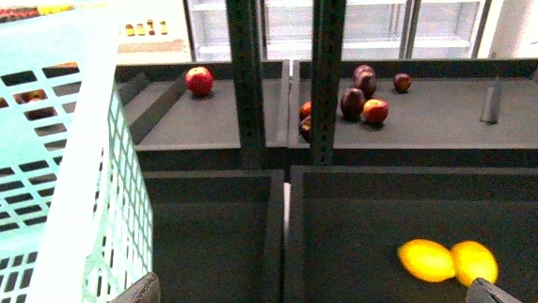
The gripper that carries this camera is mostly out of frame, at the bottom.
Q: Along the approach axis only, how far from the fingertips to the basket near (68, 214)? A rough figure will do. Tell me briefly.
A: 3 inches from the fingertips.
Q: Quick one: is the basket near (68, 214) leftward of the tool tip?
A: yes
